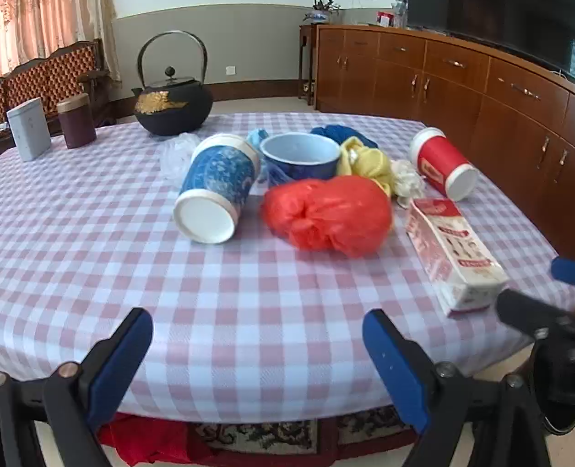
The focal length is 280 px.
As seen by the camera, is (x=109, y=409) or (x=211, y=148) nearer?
(x=109, y=409)

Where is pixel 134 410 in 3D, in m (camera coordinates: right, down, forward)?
(-0.109, 0.133, 0.155)

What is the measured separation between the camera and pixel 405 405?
0.230ft

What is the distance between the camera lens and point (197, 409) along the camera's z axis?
0.509ft

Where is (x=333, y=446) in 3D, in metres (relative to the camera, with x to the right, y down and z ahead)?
(0.091, 0.358, 0.369)

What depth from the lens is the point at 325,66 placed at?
1903mm

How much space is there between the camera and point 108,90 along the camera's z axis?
1.888 m

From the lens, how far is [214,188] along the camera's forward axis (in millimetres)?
205

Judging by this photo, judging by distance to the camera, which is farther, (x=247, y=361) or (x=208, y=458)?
(x=208, y=458)

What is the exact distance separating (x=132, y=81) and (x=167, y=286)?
8.664 feet

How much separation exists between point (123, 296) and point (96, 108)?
2.194 metres

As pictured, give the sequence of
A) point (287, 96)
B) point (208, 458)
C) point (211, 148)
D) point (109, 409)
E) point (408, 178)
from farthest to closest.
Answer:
point (287, 96), point (208, 458), point (408, 178), point (211, 148), point (109, 409)

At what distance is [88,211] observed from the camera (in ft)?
0.858

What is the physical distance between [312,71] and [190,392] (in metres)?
2.498

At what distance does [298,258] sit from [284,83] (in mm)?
2730

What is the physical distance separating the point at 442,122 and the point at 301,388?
53.12 inches

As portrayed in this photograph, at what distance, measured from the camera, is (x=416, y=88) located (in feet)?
3.887

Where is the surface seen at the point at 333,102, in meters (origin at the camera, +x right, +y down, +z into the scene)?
(0.376, -0.997, 1.962)

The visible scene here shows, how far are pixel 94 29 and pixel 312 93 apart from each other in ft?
6.816

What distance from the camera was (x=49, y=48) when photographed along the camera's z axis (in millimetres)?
1371

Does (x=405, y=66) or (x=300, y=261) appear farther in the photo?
(x=405, y=66)

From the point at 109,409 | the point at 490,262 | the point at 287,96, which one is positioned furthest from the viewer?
the point at 287,96

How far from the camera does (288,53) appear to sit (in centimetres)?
231.2
